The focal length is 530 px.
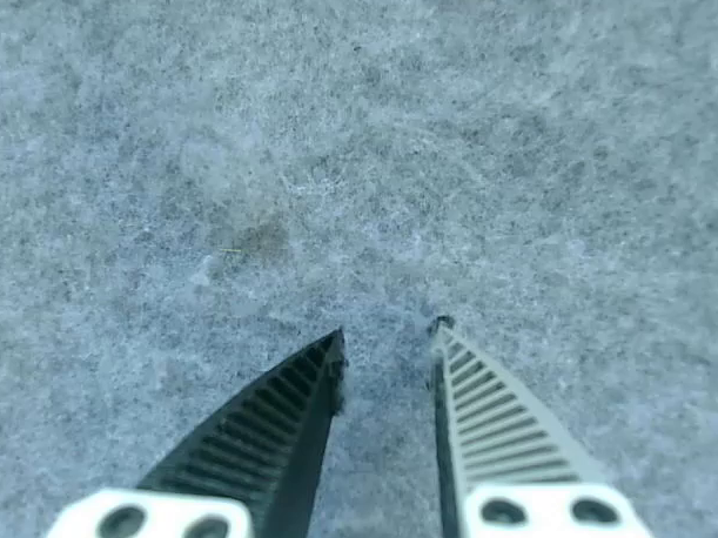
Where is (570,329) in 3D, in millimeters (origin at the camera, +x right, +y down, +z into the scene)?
(49, 14, 123)

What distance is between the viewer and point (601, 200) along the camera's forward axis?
12.4 centimetres

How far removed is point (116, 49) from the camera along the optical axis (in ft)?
0.50

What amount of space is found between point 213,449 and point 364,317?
53 mm

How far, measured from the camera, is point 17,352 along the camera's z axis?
153mm

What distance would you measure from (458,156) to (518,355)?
0.165 feet

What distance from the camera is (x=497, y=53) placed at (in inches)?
5.16

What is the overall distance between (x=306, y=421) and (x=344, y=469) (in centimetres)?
3.7

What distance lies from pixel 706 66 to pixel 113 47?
6.11 inches

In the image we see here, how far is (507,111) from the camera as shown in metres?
0.13

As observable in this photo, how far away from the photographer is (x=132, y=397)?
0.14 meters

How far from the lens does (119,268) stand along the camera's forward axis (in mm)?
148

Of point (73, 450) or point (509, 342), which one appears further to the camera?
point (73, 450)

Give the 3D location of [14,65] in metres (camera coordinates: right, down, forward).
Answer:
(-0.104, -0.062, 0.161)

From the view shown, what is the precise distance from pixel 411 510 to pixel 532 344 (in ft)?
0.16

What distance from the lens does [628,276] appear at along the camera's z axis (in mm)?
121

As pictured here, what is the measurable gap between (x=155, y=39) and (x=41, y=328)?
3.47 inches

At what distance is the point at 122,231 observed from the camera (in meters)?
0.15

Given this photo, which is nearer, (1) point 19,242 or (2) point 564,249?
(2) point 564,249

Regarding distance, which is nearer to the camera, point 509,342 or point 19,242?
point 509,342

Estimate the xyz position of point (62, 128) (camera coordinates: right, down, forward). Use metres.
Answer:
(-0.086, -0.041, 0.156)
